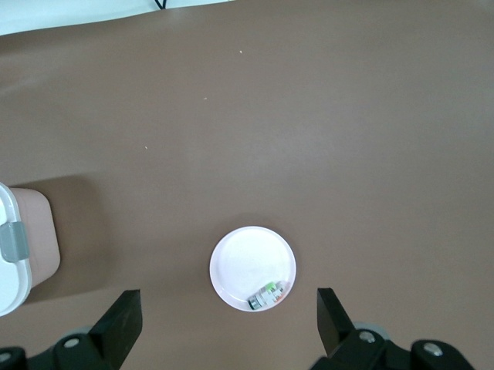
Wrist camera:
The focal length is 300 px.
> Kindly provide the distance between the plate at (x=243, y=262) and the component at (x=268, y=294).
Approximately 85 millimetres.
